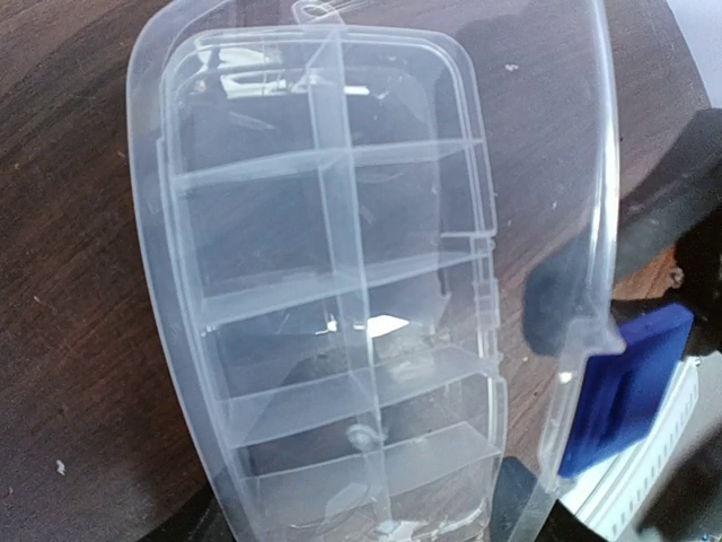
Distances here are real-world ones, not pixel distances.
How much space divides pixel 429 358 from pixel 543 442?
0.08m

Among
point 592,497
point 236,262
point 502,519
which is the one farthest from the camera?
point 592,497

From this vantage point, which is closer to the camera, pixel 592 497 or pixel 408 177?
pixel 408 177

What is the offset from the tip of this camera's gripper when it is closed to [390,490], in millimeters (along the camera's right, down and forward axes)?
(6, 20, 27)

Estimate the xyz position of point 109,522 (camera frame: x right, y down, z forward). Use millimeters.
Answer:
(-81, 74, 82)

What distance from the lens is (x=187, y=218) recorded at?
0.308 ft

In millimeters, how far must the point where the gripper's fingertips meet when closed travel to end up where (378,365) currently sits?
37

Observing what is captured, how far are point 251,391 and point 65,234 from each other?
0.226ft

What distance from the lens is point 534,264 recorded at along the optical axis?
147mm

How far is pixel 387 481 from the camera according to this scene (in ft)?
0.39

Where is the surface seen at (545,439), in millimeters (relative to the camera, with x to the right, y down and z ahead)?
(81, 74, 155)

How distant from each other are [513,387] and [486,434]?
0.02m

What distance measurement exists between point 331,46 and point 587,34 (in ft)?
0.56

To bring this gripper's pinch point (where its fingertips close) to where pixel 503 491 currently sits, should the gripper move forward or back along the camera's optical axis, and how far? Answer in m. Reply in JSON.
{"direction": "back", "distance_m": 0.020}

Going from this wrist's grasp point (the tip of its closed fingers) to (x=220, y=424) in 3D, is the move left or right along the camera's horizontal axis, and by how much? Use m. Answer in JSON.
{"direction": "left", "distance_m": 0.044}

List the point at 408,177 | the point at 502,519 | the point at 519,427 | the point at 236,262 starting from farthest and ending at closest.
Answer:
the point at 519,427 → the point at 408,177 → the point at 236,262 → the point at 502,519

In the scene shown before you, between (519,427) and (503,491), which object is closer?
(503,491)

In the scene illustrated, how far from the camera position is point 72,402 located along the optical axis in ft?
0.26

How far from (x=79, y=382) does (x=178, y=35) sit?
0.344 feet

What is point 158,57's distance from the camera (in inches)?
3.41

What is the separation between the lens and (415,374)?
0.408 ft

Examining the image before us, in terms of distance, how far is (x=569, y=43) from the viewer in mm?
161

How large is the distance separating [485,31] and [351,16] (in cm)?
6.4

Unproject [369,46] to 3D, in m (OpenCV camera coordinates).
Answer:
(-0.001, -0.081, 0.114)

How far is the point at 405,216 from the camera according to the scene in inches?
4.78

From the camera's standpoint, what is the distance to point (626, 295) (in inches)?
7.05
